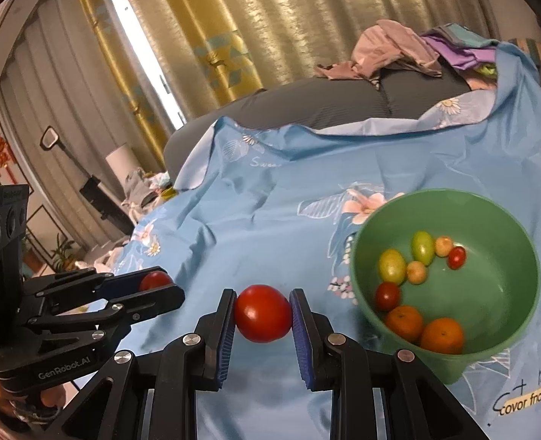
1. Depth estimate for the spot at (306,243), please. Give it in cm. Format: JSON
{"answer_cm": 35.3}
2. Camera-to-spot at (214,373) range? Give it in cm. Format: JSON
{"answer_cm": 6.2}
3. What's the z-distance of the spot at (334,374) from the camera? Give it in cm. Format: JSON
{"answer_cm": 6.3}
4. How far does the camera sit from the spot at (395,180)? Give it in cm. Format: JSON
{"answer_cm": 38.3}
